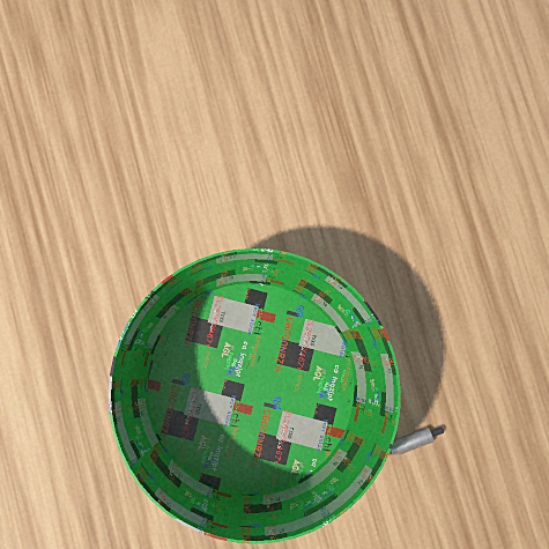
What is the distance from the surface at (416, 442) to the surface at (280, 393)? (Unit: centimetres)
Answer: 11 centimeters
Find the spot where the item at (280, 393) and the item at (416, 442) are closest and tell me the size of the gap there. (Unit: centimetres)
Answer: 3 centimeters
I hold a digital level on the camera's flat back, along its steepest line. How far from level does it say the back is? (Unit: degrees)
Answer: 7°
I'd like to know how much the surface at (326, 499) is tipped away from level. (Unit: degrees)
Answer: 87°
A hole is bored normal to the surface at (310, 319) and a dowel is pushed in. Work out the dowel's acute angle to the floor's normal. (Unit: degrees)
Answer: 0°
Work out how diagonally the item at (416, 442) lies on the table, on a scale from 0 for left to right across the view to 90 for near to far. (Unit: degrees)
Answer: 21°
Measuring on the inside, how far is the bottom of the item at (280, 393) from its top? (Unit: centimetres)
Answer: 12 centimeters
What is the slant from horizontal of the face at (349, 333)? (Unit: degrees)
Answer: 83°
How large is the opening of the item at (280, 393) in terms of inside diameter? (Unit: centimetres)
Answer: 18 centimeters
